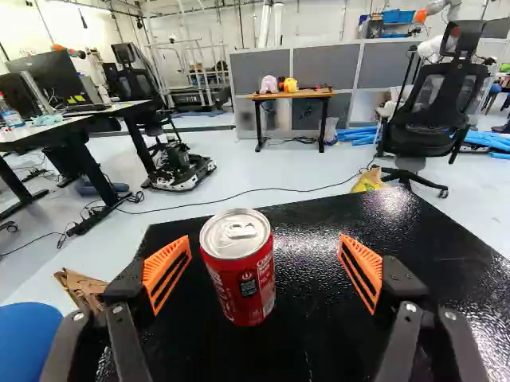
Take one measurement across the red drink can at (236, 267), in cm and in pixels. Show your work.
Actual size ≈ 11.3 cm
Endpoints: (235, 209), (239, 326)
Size in the image = √((239 − 235)² + (326 − 209)²) = 117 px
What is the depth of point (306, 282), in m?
0.219
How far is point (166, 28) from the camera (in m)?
5.564
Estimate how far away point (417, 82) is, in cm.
121.1
